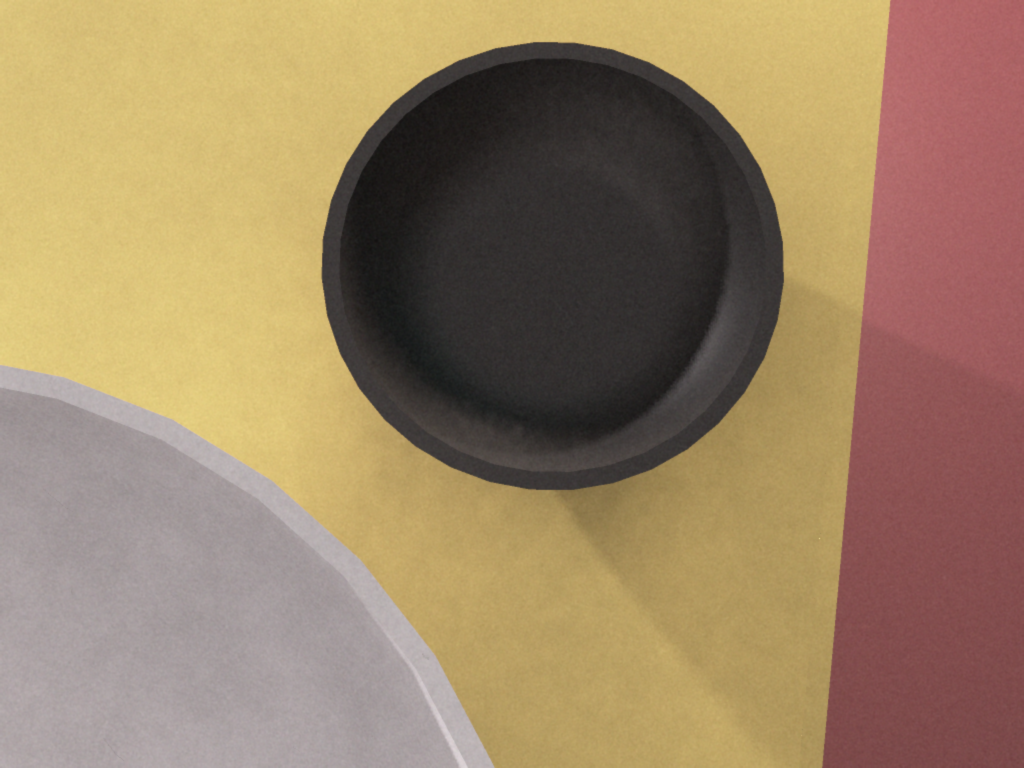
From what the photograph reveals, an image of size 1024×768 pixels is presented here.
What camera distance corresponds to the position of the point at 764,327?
0.230 meters

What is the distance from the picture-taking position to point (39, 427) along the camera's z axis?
19.9 centimetres

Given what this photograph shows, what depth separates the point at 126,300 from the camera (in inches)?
10.03

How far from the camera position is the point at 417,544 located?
0.247 metres

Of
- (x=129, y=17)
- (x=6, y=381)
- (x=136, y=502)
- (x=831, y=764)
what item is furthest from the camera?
(x=831, y=764)

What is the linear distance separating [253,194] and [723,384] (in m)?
0.094

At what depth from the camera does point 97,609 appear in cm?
23.1

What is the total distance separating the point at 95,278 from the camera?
255 mm

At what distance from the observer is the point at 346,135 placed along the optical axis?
26.0 cm

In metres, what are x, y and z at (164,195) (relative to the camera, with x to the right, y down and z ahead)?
(-0.065, -0.035, 0.258)

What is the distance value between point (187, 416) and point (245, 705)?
0.054 m

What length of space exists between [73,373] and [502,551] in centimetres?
8.4

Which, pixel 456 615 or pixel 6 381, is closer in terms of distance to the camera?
pixel 6 381

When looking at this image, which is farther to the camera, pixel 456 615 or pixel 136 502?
pixel 456 615

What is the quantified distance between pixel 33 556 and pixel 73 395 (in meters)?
0.053

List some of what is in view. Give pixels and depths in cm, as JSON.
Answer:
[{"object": "bowl", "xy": [552, 266], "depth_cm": 25.1}]

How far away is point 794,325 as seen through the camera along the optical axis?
0.254 metres

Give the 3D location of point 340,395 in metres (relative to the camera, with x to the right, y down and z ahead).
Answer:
(-0.031, 0.002, 0.252)
